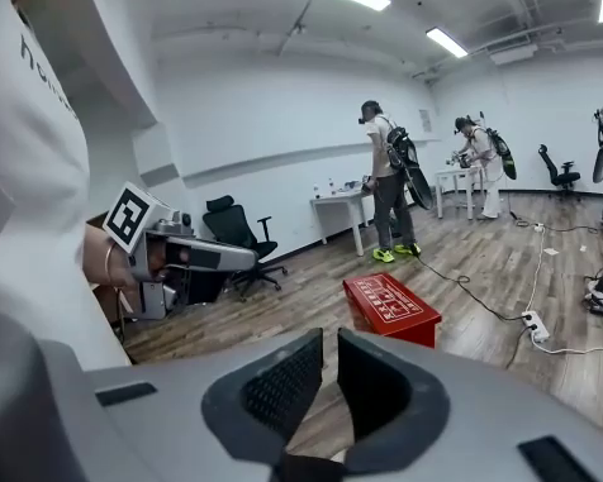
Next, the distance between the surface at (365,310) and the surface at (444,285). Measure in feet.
3.8
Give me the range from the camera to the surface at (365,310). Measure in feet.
1.8
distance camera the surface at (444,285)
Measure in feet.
4.0
